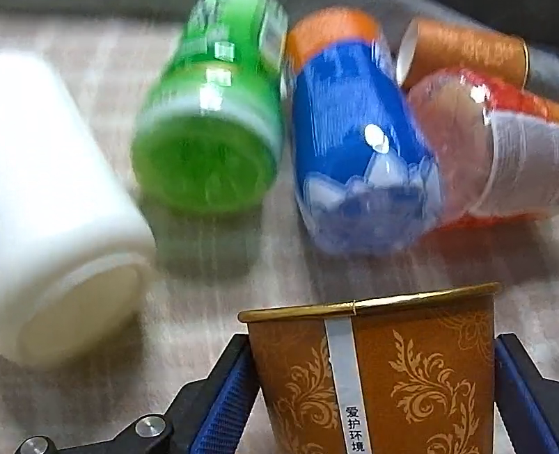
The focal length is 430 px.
Along the camera's viewing axis, the spot at x=314, y=277 is 0.197 m out.
Along the camera's viewing axis, the spot at x=379, y=165 is 0.160 m out.
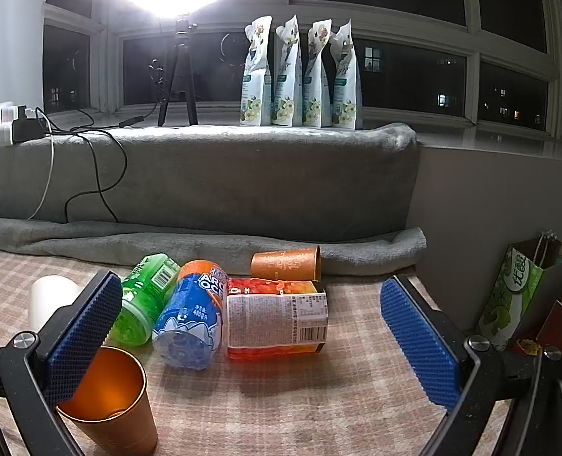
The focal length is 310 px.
Along the camera's viewing axis, the spot at x=39, y=315 is 0.227 m out.
Along the camera's viewing axis, the spot at x=258, y=420 is 0.238 m out.
